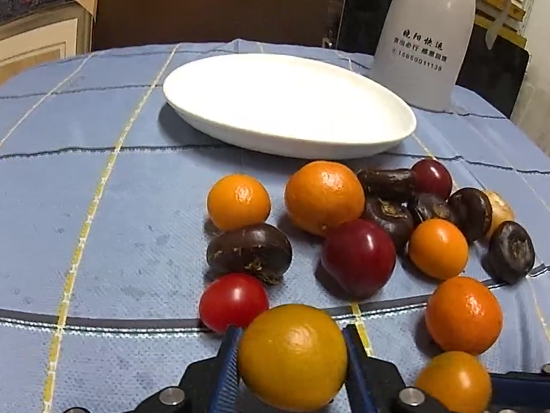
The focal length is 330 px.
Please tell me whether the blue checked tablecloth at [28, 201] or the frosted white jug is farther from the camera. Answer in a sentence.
I think the frosted white jug.
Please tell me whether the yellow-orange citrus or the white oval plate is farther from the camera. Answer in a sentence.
I think the white oval plate.
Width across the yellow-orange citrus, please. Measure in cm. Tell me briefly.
3.5cm wide.
